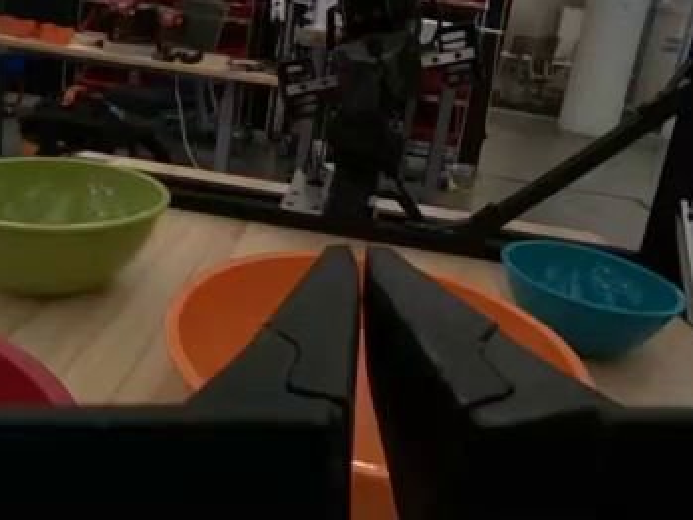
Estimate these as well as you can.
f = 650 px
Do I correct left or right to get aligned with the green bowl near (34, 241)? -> left
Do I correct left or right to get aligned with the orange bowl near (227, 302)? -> left
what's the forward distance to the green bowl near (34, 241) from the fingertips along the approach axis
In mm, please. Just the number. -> 327
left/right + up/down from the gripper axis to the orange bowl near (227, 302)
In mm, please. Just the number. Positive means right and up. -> -67, -164
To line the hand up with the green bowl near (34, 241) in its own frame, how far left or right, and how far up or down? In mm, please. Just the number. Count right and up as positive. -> -217, -154
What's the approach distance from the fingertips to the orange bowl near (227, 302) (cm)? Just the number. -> 26
